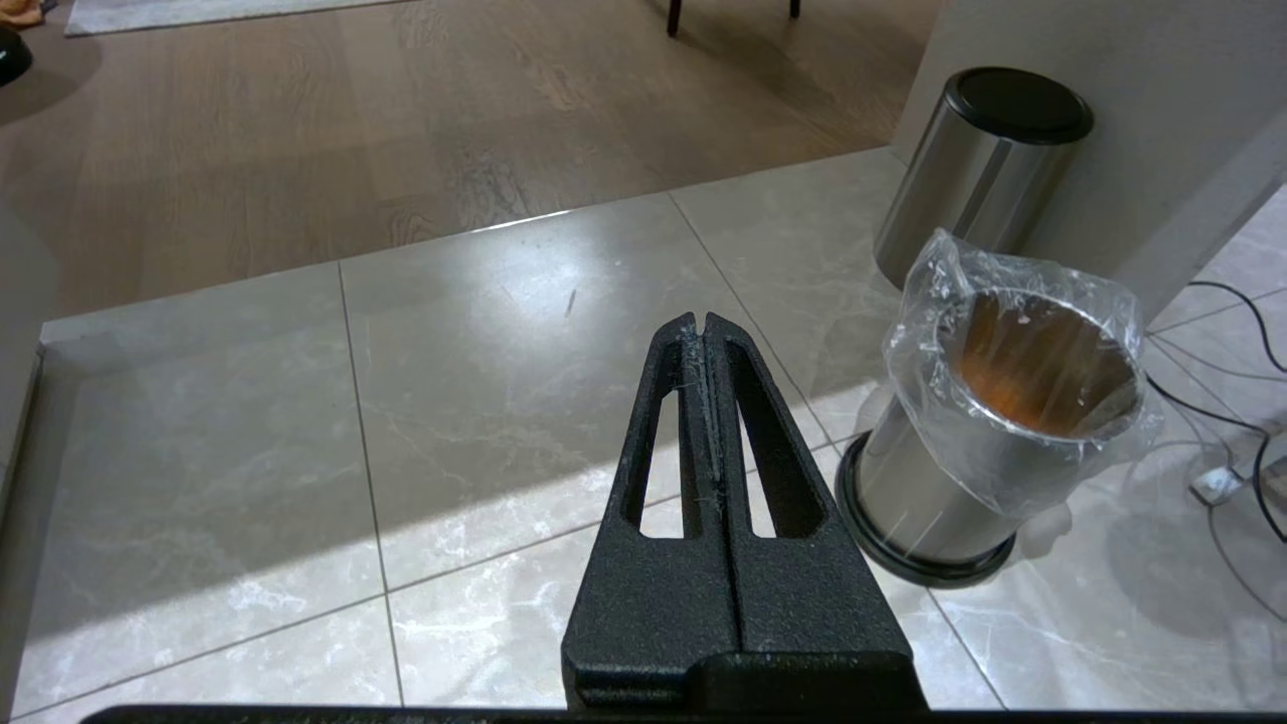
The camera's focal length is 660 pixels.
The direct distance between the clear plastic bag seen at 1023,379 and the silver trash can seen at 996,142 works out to 0.350 m.
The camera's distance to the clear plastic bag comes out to 0.742 m.
